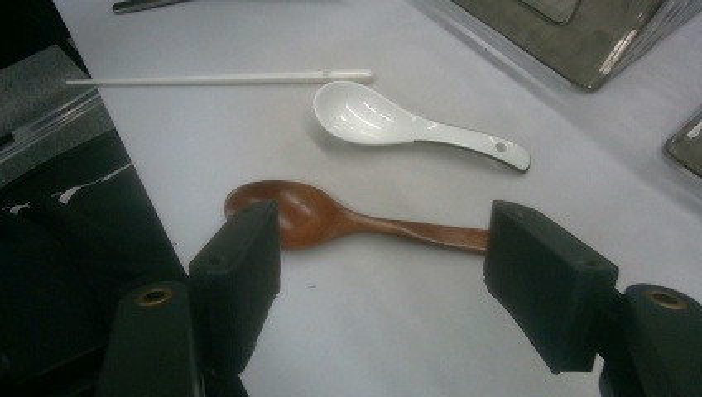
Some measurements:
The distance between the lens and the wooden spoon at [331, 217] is 0.199 metres.
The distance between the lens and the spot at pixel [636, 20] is 0.184 metres.
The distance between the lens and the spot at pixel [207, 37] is 0.294 metres.
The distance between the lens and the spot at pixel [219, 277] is 0.066 metres.
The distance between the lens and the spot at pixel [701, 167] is 0.196 metres.
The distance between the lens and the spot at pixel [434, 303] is 0.187 metres.
